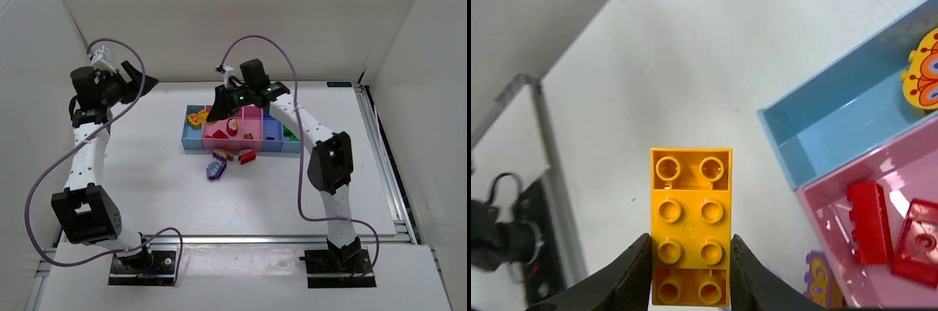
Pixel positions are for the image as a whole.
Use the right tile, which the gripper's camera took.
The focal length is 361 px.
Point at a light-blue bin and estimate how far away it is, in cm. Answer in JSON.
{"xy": [853, 125], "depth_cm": 31.8}
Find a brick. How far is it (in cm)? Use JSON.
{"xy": [691, 226], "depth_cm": 13.7}
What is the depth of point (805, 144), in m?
0.34
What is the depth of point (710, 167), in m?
0.14
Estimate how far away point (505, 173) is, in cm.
65.1
